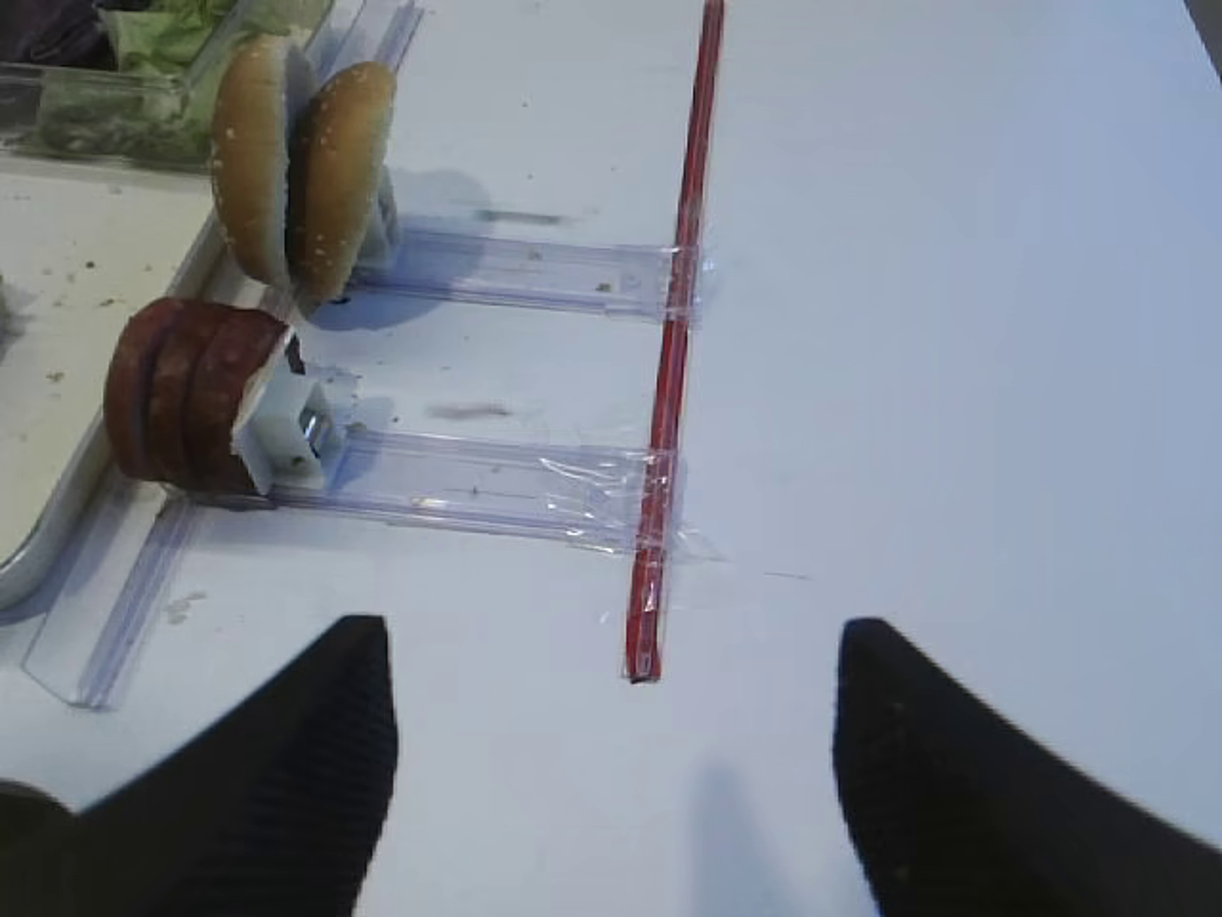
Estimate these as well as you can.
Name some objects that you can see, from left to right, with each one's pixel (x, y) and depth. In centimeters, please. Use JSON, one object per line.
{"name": "green lettuce", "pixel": [79, 113], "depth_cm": 42.7}
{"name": "white tray", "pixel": [84, 249], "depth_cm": 40.3}
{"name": "clear plastic rail", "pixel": [111, 589], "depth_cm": 31.2}
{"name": "brown burger patty", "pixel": [130, 371], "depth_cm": 28.8}
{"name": "clear plastic container", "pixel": [155, 109], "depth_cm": 41.7}
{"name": "brown burger patty", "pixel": [176, 363], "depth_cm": 29.2}
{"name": "brown burger patty", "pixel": [247, 339], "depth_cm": 30.3}
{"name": "red stick", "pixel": [646, 604], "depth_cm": 30.9}

